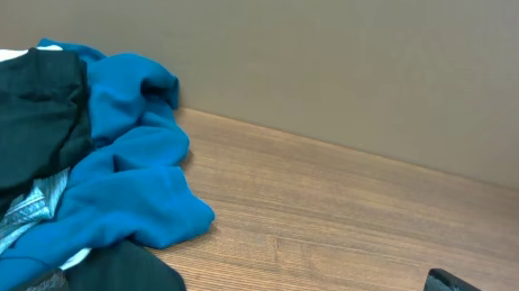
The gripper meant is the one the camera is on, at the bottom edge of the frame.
- Would the hand remain short of the black cloth at (x=127, y=288) following a 30 cm forward move along its axis?
- nope
- Tell me the sideways offset of the black cloth at (x=127, y=288) relative to the end effector. Report lengths in cm.
- left: 8.9 cm
